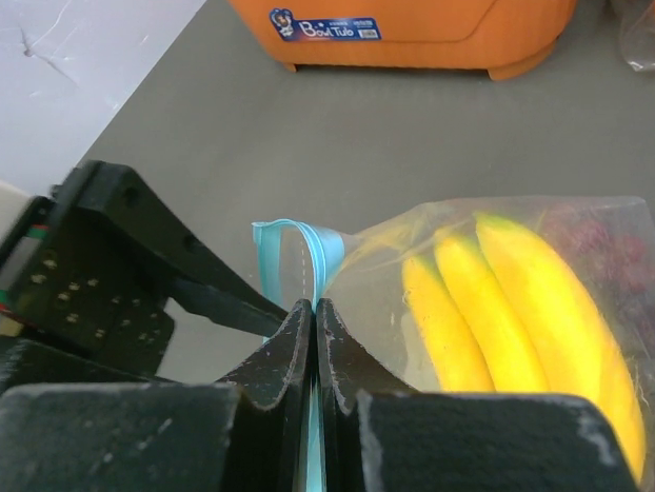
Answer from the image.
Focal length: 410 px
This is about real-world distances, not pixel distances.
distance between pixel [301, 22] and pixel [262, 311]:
341mm.
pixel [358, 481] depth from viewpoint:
36mm.
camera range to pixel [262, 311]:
186mm.
